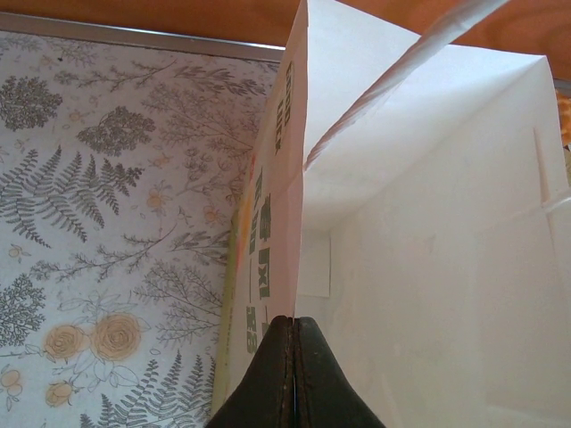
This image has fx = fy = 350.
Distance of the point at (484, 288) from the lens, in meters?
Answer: Measured from the camera, the point at (484, 288) is 0.172 meters away.
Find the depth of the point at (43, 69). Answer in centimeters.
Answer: In this image, the depth of the point at (43, 69) is roughly 35.9 centimeters.
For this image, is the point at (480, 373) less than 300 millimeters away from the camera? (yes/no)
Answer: Yes
